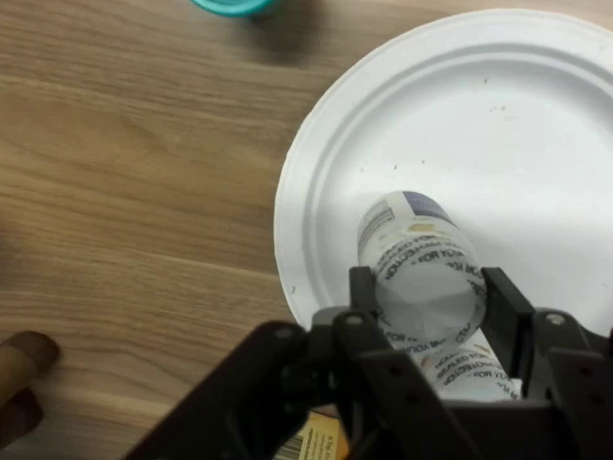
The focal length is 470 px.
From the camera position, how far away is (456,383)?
0.605ft

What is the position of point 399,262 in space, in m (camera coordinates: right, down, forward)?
(0.031, 0.011, 0.155)

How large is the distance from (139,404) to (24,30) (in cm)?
23.2

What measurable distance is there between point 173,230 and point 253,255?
0.161 ft

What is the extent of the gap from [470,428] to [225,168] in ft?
0.675

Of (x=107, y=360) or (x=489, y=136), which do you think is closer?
(x=489, y=136)

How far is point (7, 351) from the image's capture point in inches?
11.65

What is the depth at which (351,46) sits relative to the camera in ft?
0.771

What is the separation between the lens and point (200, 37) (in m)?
0.246

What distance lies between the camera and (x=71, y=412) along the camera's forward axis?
1.085 ft

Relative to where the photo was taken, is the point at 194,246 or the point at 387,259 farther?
the point at 194,246

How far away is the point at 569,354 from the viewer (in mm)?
99

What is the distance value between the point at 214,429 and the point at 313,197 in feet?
0.548

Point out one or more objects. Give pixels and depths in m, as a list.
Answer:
- white pill bottle (412,252): 0.155 m
- white plate (545,172): 0.235 m

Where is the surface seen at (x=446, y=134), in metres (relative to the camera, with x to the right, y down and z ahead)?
(0.073, -0.050, 0.238)

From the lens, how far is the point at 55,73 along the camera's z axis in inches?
10.41

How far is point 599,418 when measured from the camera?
78 mm

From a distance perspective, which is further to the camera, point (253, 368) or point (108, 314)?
point (108, 314)
